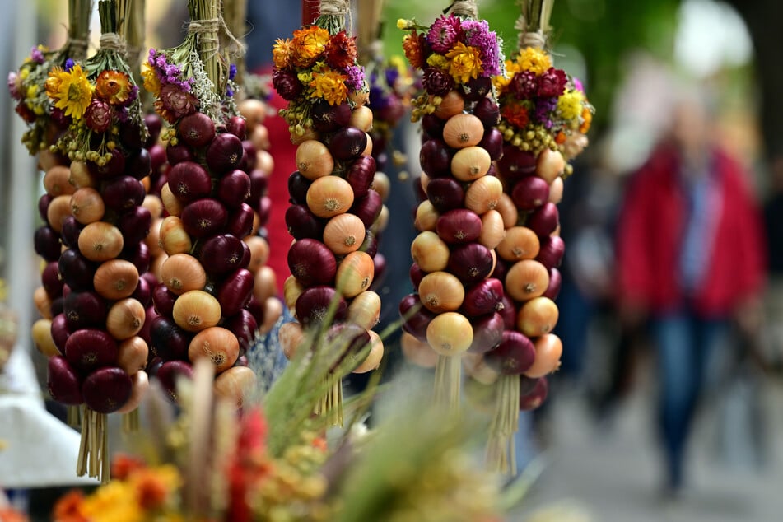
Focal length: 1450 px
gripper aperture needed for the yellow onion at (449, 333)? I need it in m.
0.05 metres.

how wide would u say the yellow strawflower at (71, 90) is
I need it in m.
0.04 metres.

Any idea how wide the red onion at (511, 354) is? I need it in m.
0.05 metres.

